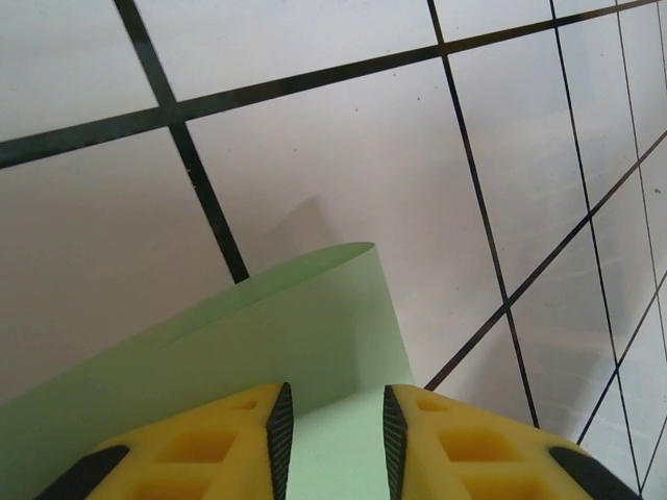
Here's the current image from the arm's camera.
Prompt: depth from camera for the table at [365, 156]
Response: 11.7 centimetres.

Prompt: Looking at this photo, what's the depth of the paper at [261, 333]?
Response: 9.3 centimetres.

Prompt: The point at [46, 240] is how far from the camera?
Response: 6.9 centimetres.

